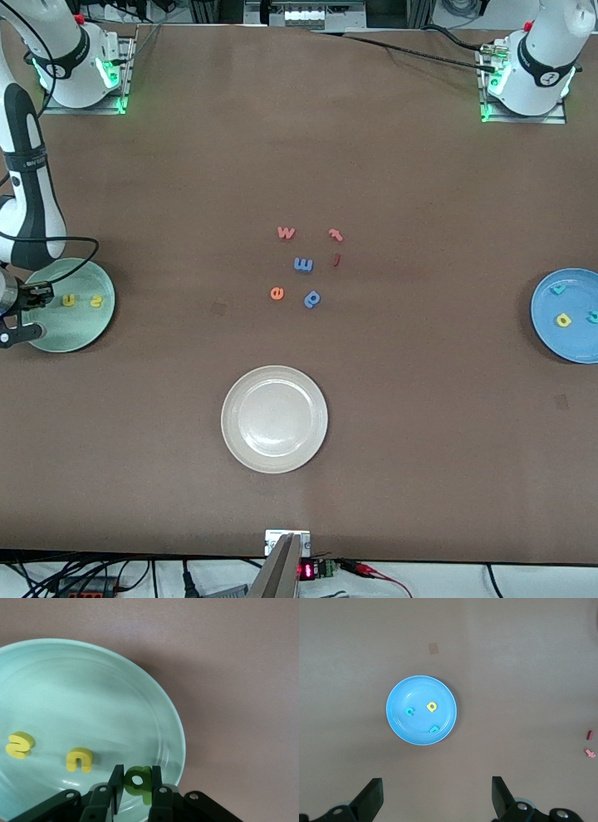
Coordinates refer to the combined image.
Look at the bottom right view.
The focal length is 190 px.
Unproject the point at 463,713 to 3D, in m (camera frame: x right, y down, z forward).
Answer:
(0.044, 0.010, 0.537)

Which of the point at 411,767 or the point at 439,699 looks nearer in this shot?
the point at 439,699

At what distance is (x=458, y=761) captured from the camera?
1.844 feet

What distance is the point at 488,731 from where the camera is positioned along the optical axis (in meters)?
0.544

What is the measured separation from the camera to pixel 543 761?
553mm

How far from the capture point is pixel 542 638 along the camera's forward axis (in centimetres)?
49.6

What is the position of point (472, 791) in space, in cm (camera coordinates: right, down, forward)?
(7.5, 25.6, 57.7)

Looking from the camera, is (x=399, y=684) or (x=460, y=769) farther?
(x=460, y=769)

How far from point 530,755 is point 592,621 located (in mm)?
402

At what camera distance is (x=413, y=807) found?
59.4cm

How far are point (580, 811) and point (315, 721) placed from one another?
0.870 metres

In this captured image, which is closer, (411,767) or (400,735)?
(400,735)

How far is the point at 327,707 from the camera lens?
54.8cm

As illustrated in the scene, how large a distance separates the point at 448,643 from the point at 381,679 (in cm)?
21.5

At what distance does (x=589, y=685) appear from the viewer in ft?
1.682

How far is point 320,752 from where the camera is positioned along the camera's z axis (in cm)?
57.2

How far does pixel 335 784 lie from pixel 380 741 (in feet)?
0.701
